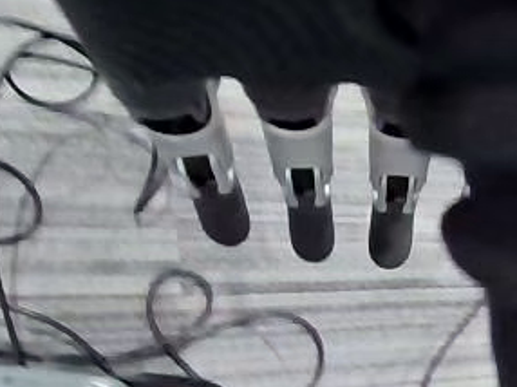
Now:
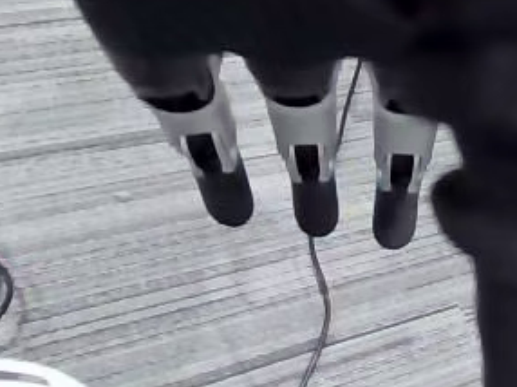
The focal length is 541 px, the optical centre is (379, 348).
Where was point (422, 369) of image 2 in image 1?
hidden
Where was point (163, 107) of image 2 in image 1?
on the gripper
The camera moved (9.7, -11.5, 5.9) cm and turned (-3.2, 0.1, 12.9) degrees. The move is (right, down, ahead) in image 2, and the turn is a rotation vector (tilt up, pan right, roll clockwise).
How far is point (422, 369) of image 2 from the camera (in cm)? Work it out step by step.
Match in image 1: hidden, so can't triangulate
Depth by eye ≈ 59.2 cm
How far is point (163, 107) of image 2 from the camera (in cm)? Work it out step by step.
Match in image 1: it moves with the camera, so can't triangulate
Depth by eye ≈ 11.7 cm
